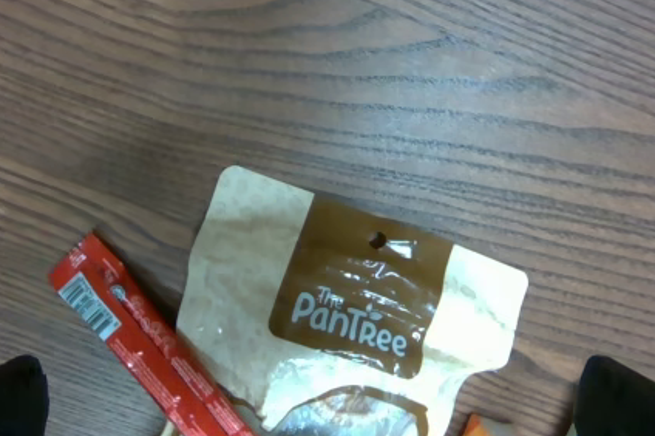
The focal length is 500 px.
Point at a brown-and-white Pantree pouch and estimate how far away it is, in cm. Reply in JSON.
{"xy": [343, 316], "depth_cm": 22.0}
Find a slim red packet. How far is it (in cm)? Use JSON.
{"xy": [93, 283], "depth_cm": 23.2}
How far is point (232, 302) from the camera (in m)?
0.223
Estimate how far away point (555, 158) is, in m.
0.234
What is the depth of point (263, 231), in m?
0.228
